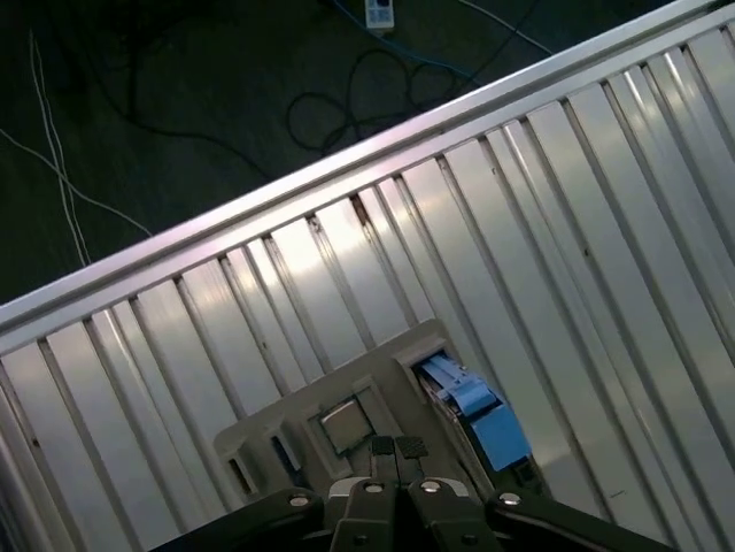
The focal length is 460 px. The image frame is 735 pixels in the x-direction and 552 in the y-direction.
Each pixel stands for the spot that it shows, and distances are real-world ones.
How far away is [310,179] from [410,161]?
0.279ft

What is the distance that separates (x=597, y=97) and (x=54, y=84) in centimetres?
134.1

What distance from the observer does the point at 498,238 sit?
0.384m

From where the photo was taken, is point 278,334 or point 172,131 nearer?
point 278,334

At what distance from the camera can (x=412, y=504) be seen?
0.111 m

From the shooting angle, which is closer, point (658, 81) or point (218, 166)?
point (658, 81)

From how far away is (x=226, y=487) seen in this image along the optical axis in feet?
1.205

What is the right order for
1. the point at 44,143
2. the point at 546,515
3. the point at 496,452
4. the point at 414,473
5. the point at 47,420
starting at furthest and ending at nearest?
the point at 44,143, the point at 47,420, the point at 496,452, the point at 414,473, the point at 546,515

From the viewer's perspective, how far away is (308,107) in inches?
47.89

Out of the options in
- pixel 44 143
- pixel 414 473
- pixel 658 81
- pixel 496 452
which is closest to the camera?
pixel 414 473

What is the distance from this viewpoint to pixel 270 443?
1.111 ft

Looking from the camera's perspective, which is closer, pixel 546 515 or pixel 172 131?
pixel 546 515

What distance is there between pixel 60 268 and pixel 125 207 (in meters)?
0.233

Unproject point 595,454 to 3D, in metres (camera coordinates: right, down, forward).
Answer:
(0.194, 0.146, 0.380)

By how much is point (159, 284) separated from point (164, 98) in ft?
3.358

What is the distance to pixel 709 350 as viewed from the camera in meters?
0.387

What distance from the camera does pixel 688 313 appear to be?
38.8 cm

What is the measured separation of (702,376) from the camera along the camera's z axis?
0.386m

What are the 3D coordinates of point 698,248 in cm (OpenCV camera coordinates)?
(28.9, -2.8, 39.0)

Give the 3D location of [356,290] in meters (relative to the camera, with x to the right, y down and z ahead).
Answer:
(-0.007, 0.007, 0.378)

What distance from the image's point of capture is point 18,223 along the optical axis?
1.183 meters

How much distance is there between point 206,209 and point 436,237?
95.2 cm

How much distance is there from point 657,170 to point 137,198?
3.846 ft
